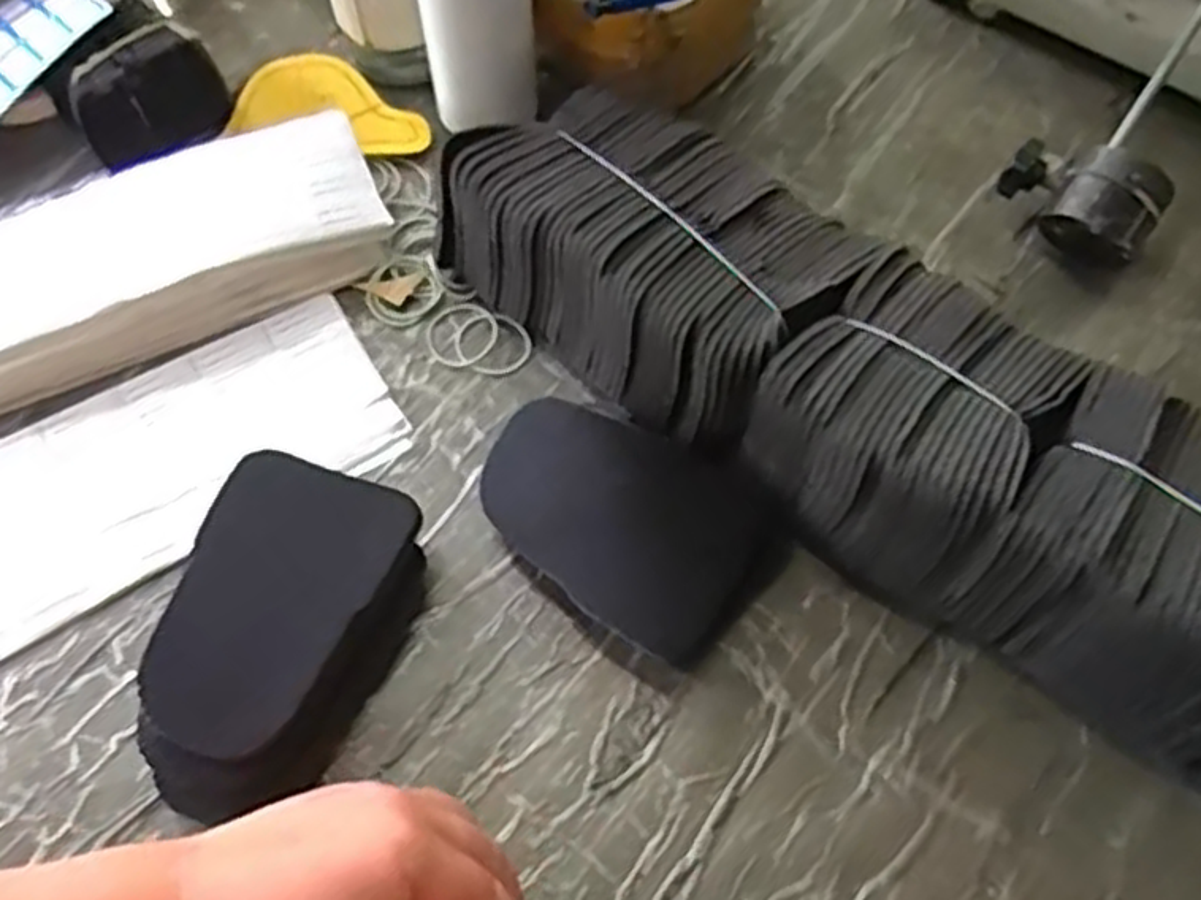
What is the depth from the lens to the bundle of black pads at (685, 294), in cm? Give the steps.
Edge pixels: (452, 138), (771, 357)
True span across the line of sight ≈ 20.6 cm
Span in the image = √((771 − 452)² + (357 − 138)²) = 387 px
Focal length ≈ 1010 px
Distance from the camera = focal length × true span ÷ span in the image = 1010 × 20.6 ÷ 387 = 53.8 cm
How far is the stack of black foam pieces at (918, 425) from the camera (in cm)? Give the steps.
Edge pixels: (975, 293), (819, 554)
True span across the line of sight ≈ 14.9 cm
Span in the image = √((975 − 819)² + (554 − 293)²) = 304 px
Distance from the camera = focal length × true span ÷ span in the image = 1010 × 14.9 ÷ 304 = 49.5 cm
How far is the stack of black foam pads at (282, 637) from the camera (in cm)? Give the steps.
Edge pixels: (348, 474), (192, 819)
True span across the line of sight ≈ 17.5 cm
Span in the image = √((348 − 192)² + (819 − 474)²) = 379 px
Distance from the camera = focal length × true span ÷ span in the image = 1010 × 17.5 ÷ 379 = 46.6 cm
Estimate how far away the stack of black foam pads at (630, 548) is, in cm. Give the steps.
Edge pixels: (499, 436), (757, 588)
True span across the line of sight ≈ 14.7 cm
Span in the image = √((757 − 499)² + (588 − 436)²) = 299 px
Distance from the camera = focal length × true span ÷ span in the image = 1010 × 14.7 ÷ 299 = 49.7 cm
